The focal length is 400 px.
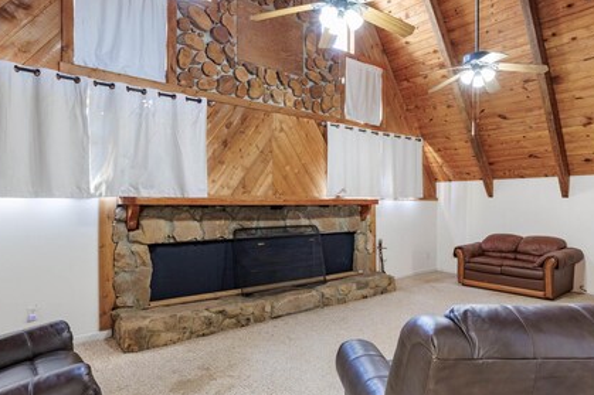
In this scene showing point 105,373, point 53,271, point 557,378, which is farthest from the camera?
point 53,271

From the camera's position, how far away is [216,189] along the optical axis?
4.84 m

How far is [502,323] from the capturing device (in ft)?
3.29

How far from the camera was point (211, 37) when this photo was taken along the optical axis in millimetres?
4834

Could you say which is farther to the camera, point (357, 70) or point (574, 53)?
point (357, 70)

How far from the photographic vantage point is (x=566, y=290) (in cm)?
544

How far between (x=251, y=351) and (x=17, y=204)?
2398mm

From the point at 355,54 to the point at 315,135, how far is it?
1555mm

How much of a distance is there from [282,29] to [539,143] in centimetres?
408

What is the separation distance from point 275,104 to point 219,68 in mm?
832

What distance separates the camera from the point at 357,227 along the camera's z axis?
19.7 ft

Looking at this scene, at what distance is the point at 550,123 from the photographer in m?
5.11

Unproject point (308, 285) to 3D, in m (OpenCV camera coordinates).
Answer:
(0.17, 1.14, 5.15)

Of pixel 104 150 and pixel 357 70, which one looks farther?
pixel 357 70

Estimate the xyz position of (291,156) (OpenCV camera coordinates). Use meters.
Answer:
(-0.05, -0.55, 5.46)

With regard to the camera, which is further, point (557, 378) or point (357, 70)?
point (357, 70)

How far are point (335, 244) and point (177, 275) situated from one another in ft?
7.47

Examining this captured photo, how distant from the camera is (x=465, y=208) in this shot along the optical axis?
7185 millimetres

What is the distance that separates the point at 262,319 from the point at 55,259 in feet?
6.75

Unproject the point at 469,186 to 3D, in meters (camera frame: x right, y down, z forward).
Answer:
(3.24, -0.21, 7.13)

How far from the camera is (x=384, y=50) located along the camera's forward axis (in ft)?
21.2

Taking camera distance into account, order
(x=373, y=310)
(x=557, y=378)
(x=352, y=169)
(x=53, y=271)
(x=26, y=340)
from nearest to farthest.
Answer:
(x=557, y=378) < (x=26, y=340) < (x=53, y=271) < (x=373, y=310) < (x=352, y=169)

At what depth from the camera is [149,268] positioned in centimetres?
428
